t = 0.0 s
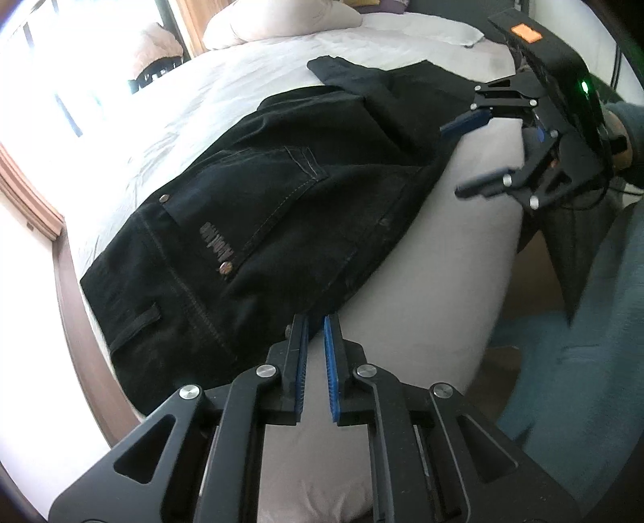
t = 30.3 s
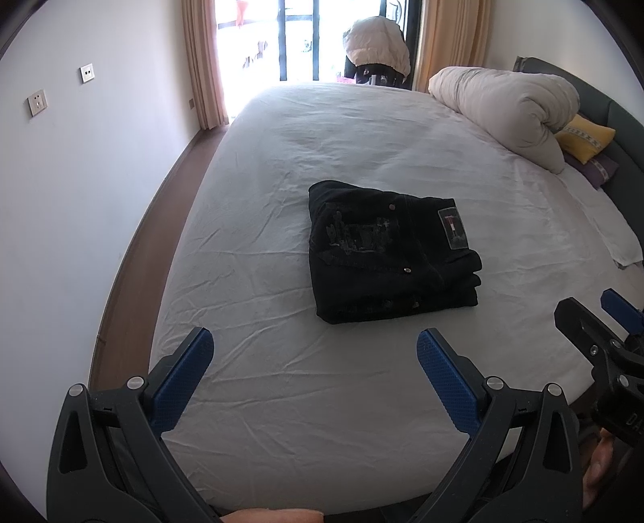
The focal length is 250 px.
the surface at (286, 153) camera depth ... 25.4 inches
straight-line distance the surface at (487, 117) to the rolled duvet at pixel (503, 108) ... 5.2 inches
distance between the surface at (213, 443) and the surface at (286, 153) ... 26.5 inches
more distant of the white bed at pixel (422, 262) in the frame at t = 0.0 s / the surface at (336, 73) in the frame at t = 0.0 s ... the surface at (336, 73) in the frame at t = 0.0 s
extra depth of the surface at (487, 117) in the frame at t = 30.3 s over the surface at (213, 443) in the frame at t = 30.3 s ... 25.5 inches
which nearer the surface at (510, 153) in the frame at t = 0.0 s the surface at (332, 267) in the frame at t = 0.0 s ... the surface at (332, 267) in the frame at t = 0.0 s
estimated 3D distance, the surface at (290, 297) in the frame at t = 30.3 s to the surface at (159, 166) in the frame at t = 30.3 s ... 71.4 inches
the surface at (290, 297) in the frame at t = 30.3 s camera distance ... 15.0 inches
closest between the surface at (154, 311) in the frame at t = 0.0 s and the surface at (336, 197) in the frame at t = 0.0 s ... the surface at (154, 311) in the frame at t = 0.0 s
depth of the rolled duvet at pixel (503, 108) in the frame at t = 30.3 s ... 29.8 inches
